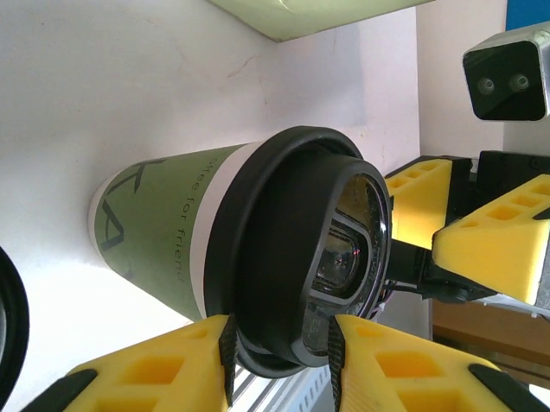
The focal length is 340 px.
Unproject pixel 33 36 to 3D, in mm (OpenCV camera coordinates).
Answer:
(-104, -73, 144)

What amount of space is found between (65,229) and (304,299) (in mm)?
130

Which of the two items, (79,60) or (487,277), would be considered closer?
(487,277)

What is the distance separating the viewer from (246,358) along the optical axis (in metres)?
0.102

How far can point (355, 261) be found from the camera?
0.124 meters

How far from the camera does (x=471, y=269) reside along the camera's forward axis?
13.6cm

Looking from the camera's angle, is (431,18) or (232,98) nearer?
(232,98)

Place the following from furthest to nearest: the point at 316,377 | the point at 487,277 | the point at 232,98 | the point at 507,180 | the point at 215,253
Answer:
the point at 316,377 → the point at 232,98 → the point at 507,180 → the point at 487,277 → the point at 215,253

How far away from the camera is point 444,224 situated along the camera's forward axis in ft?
0.676

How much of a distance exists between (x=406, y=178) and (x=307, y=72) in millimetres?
165

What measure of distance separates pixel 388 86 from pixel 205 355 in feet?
1.631

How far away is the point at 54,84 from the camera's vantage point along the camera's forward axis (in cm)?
15.2

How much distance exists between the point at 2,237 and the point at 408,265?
40.8 centimetres

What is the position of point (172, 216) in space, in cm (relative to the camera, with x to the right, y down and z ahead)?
(-3.5, 0.4, 11.6)

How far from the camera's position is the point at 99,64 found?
16.7 cm

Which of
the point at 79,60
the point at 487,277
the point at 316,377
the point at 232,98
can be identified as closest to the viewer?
the point at 487,277

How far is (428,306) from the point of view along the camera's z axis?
82.3 centimetres

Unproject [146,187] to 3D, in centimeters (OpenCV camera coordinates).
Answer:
(-5.1, -0.7, 13.6)

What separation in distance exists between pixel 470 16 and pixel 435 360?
676mm

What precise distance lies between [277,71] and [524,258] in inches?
8.72

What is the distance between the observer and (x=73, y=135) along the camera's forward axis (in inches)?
6.31

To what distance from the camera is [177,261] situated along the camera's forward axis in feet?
0.363

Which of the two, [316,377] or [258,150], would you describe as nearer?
[258,150]
